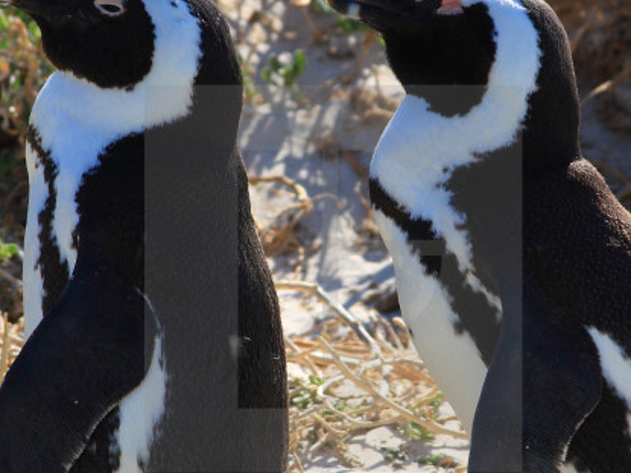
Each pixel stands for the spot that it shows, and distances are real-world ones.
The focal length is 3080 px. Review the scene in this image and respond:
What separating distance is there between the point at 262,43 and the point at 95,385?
4.32 metres

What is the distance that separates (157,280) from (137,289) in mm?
31

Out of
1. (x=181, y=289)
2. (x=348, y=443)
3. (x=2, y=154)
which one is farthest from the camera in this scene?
(x=2, y=154)

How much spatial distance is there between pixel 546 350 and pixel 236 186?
0.60m

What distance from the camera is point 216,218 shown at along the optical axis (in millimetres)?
4423

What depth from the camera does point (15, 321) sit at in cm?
696

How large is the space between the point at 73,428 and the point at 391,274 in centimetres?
346

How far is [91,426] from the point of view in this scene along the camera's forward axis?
419 centimetres

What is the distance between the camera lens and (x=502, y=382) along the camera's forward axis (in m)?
4.21

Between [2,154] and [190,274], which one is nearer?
[190,274]

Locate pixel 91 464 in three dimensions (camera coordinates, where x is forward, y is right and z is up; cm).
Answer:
(444, -32, -33)

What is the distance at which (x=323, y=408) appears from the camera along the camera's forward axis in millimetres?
6374

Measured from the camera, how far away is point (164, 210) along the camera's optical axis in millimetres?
4365

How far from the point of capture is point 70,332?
13.7ft

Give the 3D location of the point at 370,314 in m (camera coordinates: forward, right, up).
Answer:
(7.17, 0.13, -0.18)

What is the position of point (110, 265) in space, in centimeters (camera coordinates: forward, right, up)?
(433, -29, -4)

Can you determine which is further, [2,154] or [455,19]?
[2,154]

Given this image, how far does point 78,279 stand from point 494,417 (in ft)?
2.06

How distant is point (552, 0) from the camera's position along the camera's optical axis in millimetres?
8226

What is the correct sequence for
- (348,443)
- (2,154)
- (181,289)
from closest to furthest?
(181,289) < (348,443) < (2,154)

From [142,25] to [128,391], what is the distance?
1.73 feet

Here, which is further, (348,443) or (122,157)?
(348,443)

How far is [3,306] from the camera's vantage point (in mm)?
7094
